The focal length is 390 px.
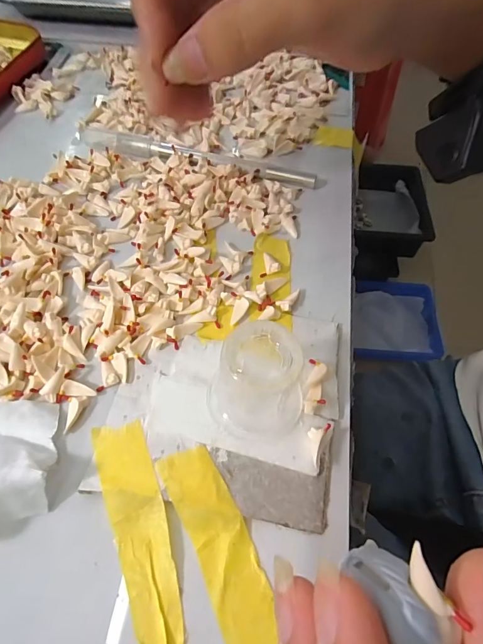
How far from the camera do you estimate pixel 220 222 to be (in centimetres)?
22.0

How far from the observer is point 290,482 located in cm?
14.0

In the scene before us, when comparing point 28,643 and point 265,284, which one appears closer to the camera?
point 28,643

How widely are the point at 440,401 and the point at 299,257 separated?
0.639 ft

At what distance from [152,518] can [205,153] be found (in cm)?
20.5

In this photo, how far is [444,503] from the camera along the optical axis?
0.256m

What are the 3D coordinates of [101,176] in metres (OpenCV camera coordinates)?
(-0.085, -0.085, 0.242)

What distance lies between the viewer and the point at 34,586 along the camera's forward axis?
12.2 cm

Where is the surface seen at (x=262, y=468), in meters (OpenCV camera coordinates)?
(0.007, 0.057, 0.142)

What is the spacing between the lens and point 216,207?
0.222 metres

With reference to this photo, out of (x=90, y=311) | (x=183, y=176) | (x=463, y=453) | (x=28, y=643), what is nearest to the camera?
(x=28, y=643)

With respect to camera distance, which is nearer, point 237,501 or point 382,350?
point 237,501

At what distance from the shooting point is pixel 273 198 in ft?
0.756

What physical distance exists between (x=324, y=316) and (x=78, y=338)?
0.374ft

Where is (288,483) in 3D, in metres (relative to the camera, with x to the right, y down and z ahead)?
(0.017, 0.062, 0.140)

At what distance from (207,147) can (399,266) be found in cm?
99.4

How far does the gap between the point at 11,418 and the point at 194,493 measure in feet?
0.257

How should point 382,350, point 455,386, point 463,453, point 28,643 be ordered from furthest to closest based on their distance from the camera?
point 382,350, point 455,386, point 463,453, point 28,643

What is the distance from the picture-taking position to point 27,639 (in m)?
0.112

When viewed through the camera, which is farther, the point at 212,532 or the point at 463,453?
the point at 463,453

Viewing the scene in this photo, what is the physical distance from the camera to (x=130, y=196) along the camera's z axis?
0.229 metres

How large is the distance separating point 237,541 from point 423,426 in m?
0.217

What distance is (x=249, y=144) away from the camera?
10.21 inches
